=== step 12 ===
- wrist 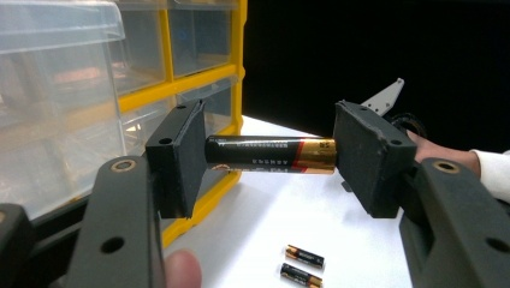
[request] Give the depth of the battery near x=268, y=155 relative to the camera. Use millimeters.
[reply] Around 117 millimetres.
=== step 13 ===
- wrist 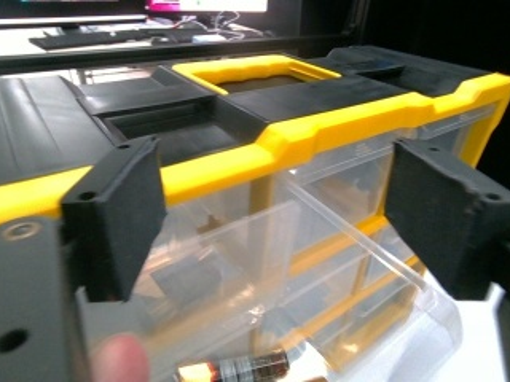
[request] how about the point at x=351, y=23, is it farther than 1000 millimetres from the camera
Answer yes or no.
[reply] Yes.
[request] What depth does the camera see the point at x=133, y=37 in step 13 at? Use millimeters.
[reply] Around 1473 millimetres.
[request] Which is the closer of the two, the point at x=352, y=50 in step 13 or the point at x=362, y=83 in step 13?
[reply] The point at x=362, y=83 in step 13.
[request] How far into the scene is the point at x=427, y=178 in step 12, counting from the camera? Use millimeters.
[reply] Around 69 millimetres.
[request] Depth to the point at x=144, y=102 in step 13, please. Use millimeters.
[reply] Around 187 millimetres.
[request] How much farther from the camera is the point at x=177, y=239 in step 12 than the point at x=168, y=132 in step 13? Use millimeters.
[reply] 180 millimetres.
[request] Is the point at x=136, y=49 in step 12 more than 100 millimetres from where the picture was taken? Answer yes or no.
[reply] Yes.
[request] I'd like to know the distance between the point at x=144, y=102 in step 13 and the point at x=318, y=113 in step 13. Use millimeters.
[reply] Around 94 millimetres.
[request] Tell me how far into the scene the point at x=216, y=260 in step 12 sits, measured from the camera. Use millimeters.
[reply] Around 329 millimetres.
